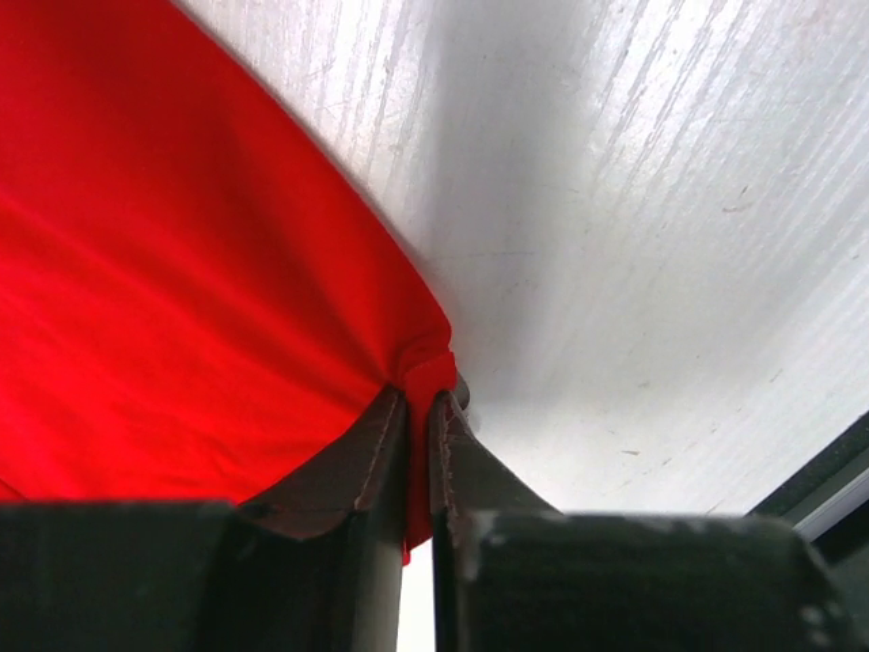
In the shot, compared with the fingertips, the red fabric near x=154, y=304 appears higher.
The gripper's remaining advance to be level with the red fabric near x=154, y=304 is 0.9 cm.
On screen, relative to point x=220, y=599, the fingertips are higher.
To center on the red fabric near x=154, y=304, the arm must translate left.
